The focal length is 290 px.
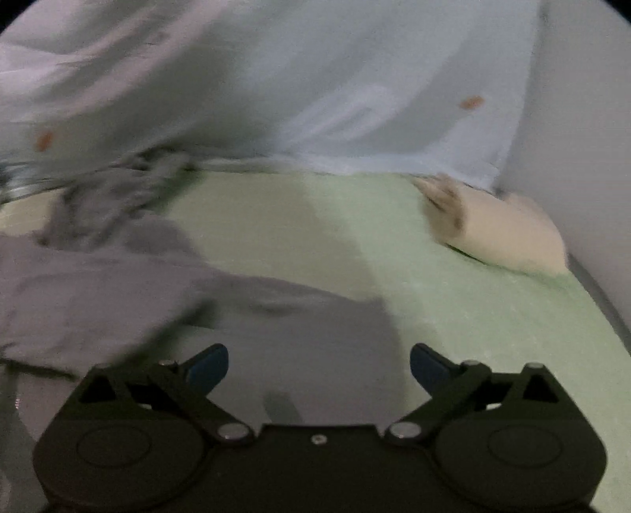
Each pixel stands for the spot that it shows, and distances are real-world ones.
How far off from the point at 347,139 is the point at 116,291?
406 mm

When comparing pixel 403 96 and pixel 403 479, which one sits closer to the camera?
pixel 403 479

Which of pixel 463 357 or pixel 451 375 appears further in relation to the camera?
pixel 463 357

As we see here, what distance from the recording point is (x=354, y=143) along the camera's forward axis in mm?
461

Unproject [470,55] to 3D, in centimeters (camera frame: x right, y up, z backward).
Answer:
(26.7, 39.2, -36.5)

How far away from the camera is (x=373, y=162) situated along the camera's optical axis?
1.583 feet

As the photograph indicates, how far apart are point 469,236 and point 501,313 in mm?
91

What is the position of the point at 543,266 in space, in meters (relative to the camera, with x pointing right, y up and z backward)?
(0.277, 0.010, -0.291)

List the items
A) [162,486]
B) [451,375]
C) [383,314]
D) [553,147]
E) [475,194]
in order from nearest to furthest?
[162,486] → [451,375] → [383,314] → [475,194] → [553,147]

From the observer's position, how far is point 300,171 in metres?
0.454

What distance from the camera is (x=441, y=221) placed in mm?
392

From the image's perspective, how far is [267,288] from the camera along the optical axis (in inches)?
10.20

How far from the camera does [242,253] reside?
0.293m

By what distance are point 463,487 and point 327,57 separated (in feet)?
1.589

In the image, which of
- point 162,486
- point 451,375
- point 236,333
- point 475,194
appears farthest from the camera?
point 475,194

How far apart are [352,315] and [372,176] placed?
1.029 ft

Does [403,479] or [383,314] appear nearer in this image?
[403,479]

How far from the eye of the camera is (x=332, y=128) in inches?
17.32

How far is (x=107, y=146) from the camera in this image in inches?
14.32

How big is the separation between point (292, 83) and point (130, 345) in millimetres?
406

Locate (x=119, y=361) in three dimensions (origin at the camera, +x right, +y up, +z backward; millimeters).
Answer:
(-145, -62, -169)

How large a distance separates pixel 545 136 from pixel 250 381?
0.640 meters

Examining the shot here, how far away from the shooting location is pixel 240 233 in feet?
1.043
